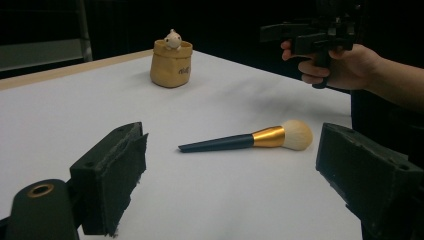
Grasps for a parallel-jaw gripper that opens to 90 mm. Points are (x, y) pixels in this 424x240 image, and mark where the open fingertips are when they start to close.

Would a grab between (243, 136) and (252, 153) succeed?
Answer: Yes

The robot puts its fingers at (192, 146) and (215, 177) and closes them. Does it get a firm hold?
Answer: No

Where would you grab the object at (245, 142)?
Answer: [[259, 129], [264, 158]]

